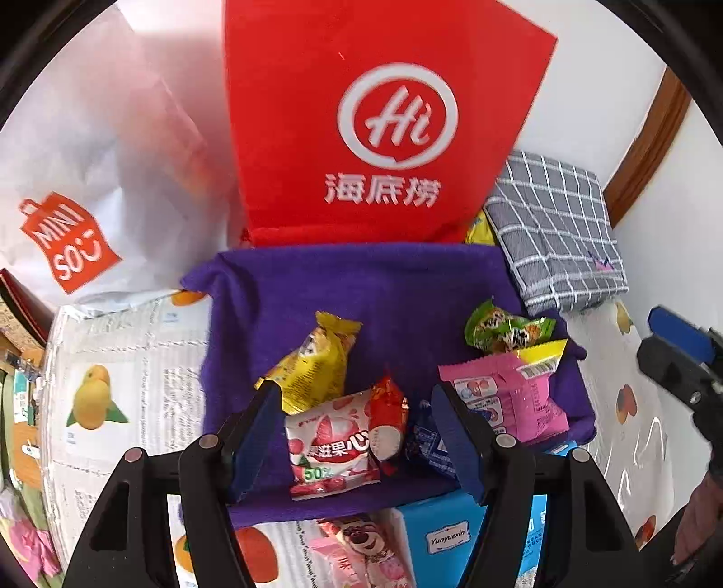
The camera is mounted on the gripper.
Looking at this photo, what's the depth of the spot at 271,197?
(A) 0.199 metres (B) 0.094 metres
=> A
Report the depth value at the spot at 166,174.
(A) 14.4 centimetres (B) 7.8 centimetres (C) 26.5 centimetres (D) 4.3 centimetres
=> A
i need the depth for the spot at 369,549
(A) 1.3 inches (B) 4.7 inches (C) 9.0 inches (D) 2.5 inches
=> B
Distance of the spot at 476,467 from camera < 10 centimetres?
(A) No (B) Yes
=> B
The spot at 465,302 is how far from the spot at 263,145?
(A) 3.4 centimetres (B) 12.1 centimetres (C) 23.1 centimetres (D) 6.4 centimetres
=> C
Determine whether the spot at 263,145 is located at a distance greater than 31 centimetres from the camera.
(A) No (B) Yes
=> A
